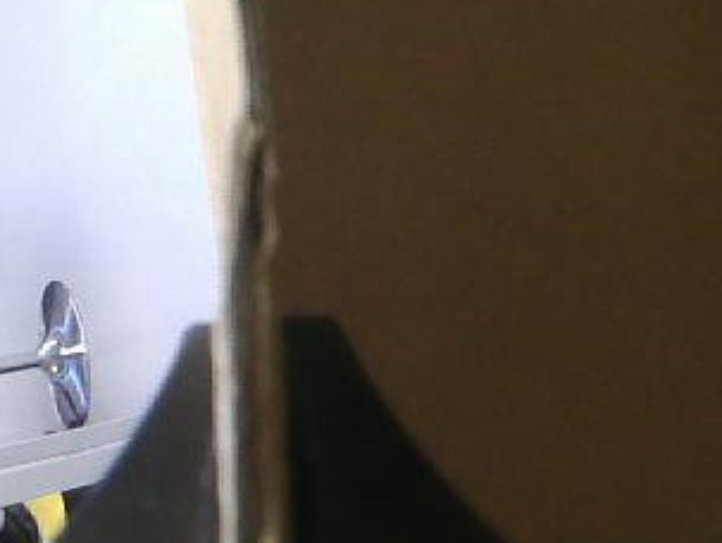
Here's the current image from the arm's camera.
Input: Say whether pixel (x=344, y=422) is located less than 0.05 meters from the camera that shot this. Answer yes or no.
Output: No
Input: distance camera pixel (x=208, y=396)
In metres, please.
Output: Pixel (x=208, y=396) sits about 0.100 meters away.
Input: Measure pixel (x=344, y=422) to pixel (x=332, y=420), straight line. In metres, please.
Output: About 0.001 meters apart.
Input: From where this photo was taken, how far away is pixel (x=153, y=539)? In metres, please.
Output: Its depth is about 0.080 meters.
